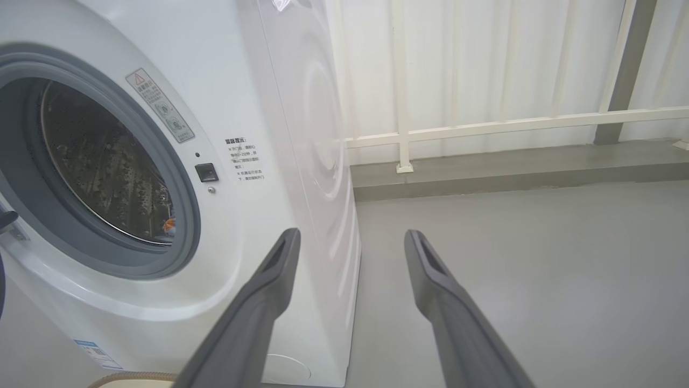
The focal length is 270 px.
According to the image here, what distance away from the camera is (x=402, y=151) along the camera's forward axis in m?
1.05

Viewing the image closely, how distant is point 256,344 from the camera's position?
6.3 centimetres

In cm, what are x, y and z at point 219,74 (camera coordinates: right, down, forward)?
(-11.0, -10.5, 23.1)

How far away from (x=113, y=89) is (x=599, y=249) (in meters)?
1.03

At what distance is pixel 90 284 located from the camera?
43.5cm

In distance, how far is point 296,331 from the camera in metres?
0.39

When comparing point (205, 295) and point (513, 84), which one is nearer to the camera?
point (205, 295)

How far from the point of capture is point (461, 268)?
2.285 ft

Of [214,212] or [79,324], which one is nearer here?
[214,212]

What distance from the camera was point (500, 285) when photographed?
628mm

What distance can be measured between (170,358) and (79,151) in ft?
1.41

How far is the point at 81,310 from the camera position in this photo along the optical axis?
45.2cm

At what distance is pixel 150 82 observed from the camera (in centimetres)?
25.8

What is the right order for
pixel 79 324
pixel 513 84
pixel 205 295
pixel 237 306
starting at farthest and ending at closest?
pixel 513 84 > pixel 79 324 > pixel 205 295 > pixel 237 306

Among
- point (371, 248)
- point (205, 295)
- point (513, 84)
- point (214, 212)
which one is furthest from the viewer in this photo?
point (513, 84)

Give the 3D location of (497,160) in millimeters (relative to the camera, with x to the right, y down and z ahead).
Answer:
(631, -134, 1070)

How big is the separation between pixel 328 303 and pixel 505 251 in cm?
57.2

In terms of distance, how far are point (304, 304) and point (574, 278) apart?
2.144 feet

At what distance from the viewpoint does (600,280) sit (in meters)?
0.58

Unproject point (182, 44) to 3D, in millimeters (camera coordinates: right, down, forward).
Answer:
(-140, -129, 223)

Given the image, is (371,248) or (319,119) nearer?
(319,119)

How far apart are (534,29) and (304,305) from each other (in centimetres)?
111.1

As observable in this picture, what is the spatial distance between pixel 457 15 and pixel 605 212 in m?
0.79
